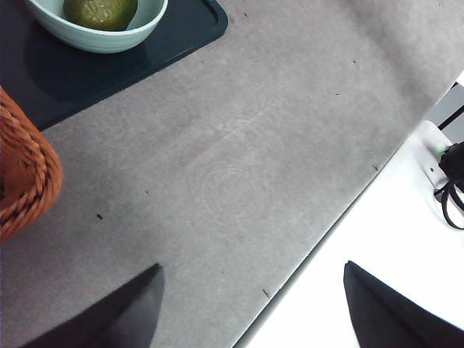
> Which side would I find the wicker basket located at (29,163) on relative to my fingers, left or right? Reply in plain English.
I'm going with left.
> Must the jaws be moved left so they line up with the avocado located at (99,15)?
Yes
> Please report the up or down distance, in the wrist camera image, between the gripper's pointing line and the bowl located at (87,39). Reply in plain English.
Offset is 8.3 cm up.
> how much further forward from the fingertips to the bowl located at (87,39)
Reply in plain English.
Still 21.5 cm.
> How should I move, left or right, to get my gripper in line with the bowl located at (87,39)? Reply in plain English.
Going by the photo, left.
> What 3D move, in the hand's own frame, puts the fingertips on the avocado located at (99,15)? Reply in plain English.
Go 13.7 cm left, 10.3 cm up and 23.9 cm forward.
